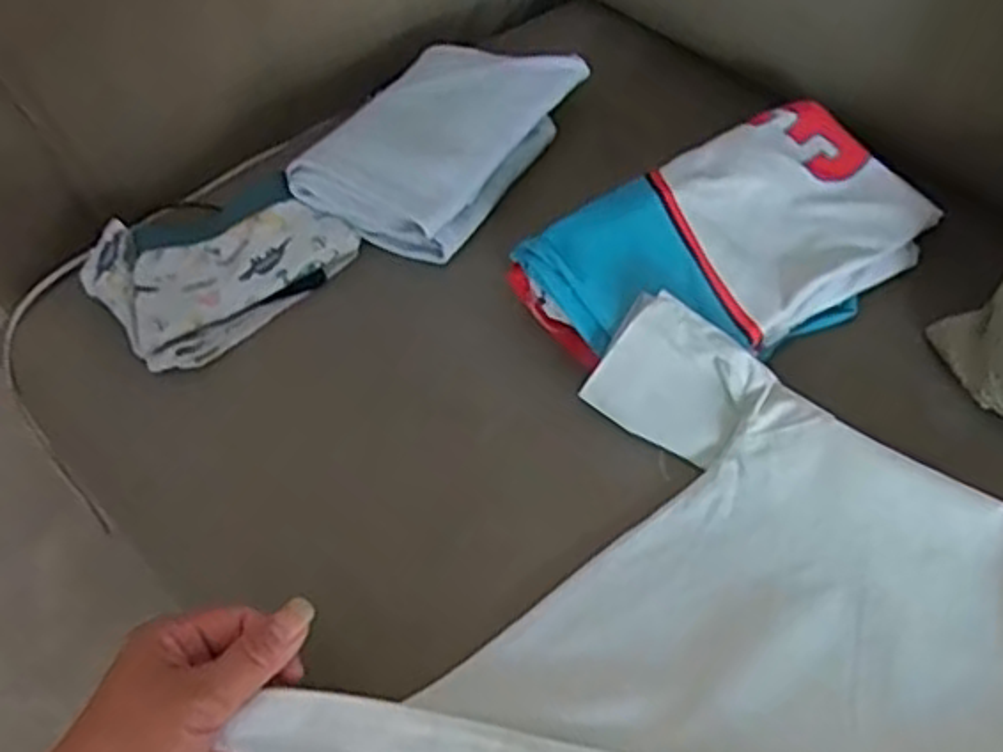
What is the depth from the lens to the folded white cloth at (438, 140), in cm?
70.0
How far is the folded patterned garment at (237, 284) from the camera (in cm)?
65.1
